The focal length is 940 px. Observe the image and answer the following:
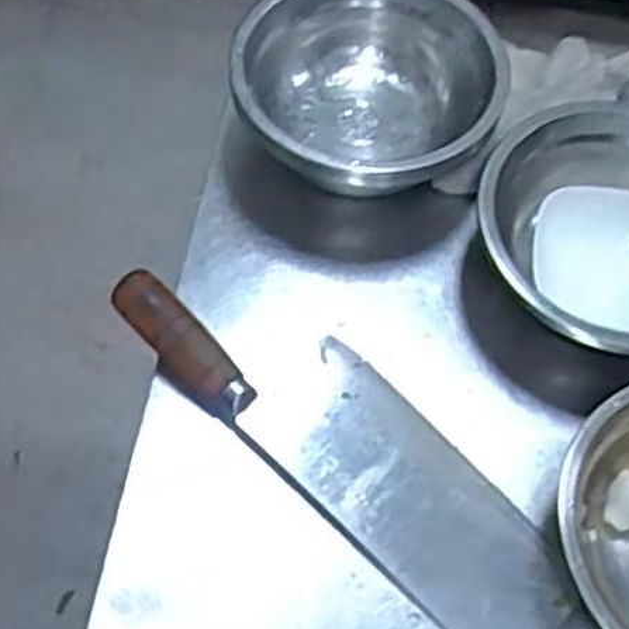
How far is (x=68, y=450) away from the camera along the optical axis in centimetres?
135.4

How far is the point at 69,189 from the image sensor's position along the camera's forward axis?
1.67 m

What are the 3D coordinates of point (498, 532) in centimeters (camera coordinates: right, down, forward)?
(10.3, 12.2, 53.3)

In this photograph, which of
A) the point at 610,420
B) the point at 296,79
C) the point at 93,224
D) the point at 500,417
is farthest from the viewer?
the point at 93,224

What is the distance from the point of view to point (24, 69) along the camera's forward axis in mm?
1738

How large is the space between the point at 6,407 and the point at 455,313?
0.96 m

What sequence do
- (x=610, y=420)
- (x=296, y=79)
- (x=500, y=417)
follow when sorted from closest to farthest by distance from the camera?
(x=610, y=420) < (x=500, y=417) < (x=296, y=79)

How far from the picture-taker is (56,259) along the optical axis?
62.70 inches

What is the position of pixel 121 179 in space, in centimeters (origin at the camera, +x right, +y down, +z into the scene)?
(-34.6, -24.3, 167.6)

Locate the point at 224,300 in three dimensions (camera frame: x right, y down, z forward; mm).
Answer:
(-57, -9, 593)

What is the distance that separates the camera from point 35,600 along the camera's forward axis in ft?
4.22

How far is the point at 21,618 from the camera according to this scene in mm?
1275

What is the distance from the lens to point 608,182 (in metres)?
0.61

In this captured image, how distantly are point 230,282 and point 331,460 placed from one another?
138mm

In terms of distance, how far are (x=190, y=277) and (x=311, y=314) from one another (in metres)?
0.08

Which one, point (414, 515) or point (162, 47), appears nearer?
point (414, 515)

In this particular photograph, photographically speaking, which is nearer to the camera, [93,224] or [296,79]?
[296,79]

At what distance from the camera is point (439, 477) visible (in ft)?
1.79

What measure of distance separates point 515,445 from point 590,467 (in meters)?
0.05

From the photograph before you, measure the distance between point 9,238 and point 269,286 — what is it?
113.2cm

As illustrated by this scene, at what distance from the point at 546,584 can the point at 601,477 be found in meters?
0.07

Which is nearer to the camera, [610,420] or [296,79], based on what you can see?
[610,420]

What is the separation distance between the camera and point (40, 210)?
1643 millimetres
